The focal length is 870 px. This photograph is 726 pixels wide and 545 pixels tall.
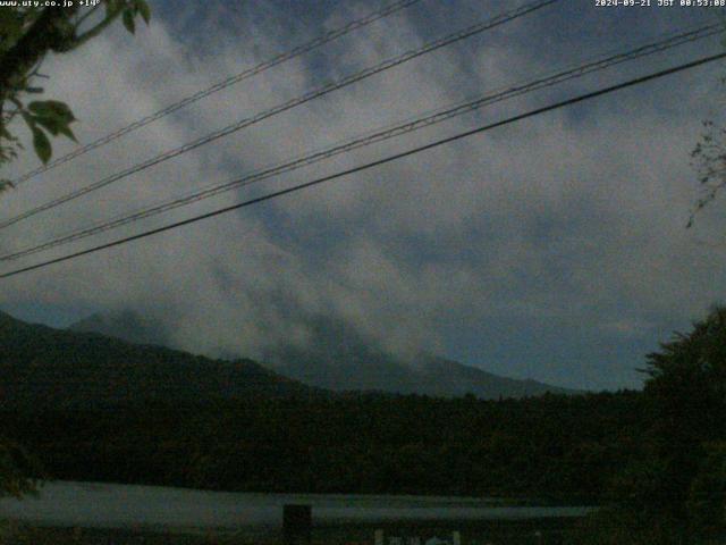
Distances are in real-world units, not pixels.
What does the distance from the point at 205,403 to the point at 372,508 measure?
9553 mm

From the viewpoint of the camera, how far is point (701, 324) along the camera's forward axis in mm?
14148

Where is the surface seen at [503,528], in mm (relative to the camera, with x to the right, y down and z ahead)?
(1936, 3534, 12023)

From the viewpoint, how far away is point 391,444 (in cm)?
2155

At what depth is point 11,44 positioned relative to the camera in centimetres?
294

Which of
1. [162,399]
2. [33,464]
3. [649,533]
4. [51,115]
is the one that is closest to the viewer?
[51,115]

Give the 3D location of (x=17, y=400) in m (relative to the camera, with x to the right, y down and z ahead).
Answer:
(-10.62, 3.93, 26.77)

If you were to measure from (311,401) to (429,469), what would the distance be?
5.13 m

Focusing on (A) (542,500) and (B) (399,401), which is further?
(B) (399,401)

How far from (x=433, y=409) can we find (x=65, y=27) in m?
20.5

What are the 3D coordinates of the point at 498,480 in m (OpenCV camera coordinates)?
(3.12, 4.78, 20.00)

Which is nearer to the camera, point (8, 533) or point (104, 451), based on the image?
point (8, 533)

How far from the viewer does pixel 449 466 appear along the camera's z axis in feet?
67.8

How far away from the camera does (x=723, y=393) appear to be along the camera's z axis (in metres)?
13.5

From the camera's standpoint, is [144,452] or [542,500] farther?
[144,452]

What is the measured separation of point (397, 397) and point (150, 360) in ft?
47.2

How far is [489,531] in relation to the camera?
39.0 ft

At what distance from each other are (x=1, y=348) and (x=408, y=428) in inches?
711

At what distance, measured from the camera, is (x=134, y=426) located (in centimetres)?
2511

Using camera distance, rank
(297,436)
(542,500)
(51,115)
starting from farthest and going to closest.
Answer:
(297,436)
(542,500)
(51,115)

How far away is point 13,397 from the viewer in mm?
27516

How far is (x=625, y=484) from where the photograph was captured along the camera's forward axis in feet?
46.2

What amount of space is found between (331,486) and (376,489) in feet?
4.83
